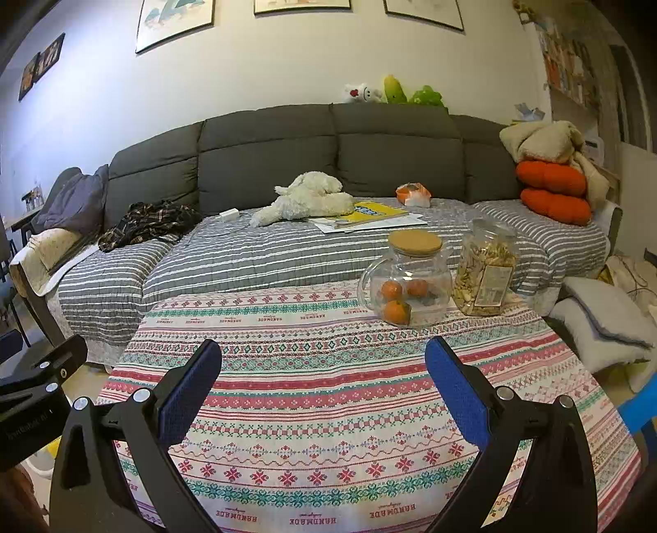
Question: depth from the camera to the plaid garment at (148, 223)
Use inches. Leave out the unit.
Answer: 29.7

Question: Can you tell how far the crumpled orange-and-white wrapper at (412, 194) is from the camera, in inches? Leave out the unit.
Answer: 31.7

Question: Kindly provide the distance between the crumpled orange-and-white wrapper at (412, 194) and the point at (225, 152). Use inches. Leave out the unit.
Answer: 29.8

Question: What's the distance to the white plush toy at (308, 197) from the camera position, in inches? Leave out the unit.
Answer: 26.5

